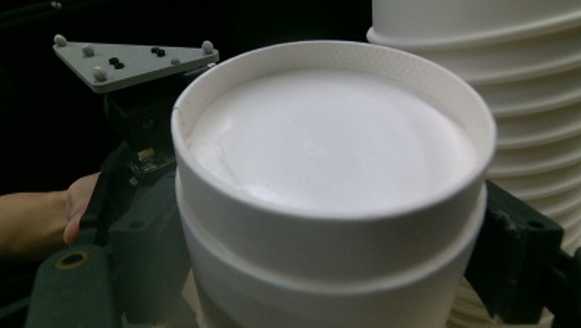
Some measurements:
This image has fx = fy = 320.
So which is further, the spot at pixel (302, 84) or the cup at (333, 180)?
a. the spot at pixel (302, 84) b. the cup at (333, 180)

a. the spot at pixel (302, 84)

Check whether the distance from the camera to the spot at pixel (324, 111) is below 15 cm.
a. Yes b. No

a. Yes

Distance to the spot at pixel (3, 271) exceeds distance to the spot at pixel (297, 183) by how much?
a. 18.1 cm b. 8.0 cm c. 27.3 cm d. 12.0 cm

c. 27.3 cm

